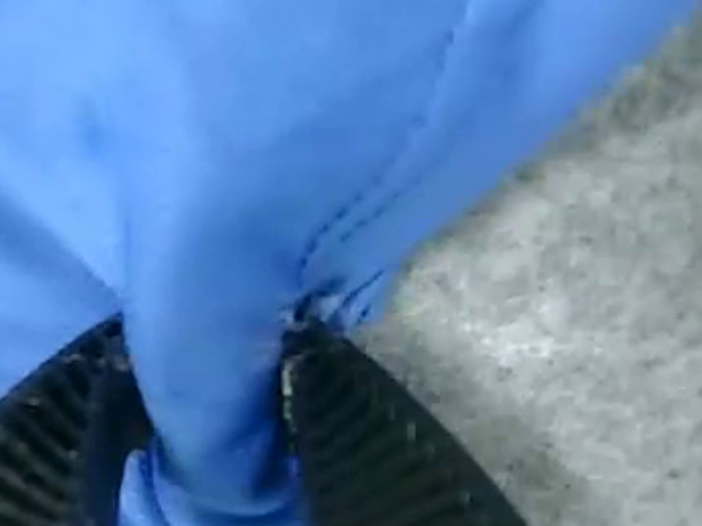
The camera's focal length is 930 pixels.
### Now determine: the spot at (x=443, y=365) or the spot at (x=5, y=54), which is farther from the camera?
My answer is the spot at (x=443, y=365).

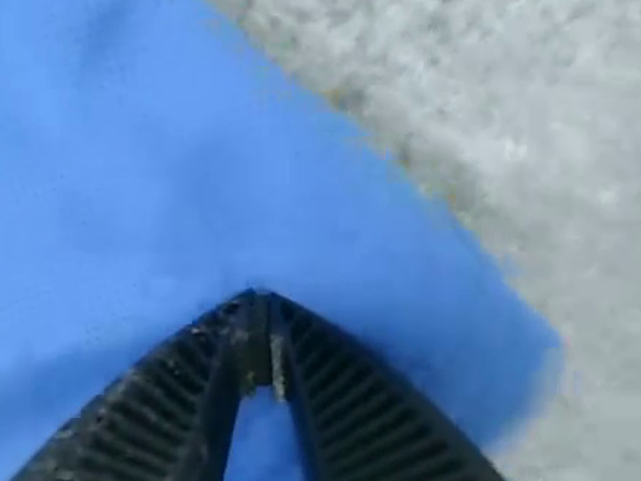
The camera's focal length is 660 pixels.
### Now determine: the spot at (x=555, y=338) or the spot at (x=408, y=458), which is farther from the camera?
My answer is the spot at (x=555, y=338).

